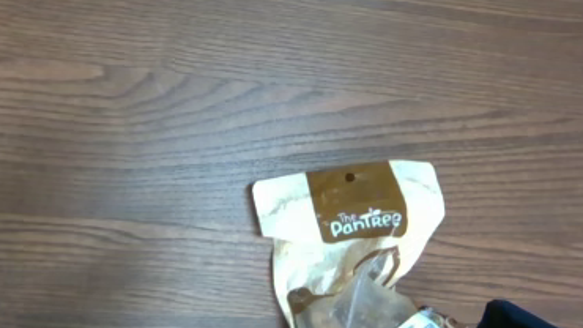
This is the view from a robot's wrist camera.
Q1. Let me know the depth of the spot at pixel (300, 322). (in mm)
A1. Relative to the camera, the spot at pixel (300, 322) sits at a depth of 418 millimeters.

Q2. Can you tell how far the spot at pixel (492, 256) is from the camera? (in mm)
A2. The photo places the spot at pixel (492, 256) at a depth of 488 millimeters.

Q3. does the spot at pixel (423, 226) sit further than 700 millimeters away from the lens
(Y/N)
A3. N

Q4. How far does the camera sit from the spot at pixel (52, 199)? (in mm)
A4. The camera is separated from the spot at pixel (52, 199) by 378 millimeters.

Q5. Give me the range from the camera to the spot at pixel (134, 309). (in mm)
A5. The camera sees the spot at pixel (134, 309) at a depth of 389 millimeters.

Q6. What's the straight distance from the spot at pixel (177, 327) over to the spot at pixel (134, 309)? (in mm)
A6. The real-world distance between the spot at pixel (177, 327) and the spot at pixel (134, 309) is approximately 36 millimeters.

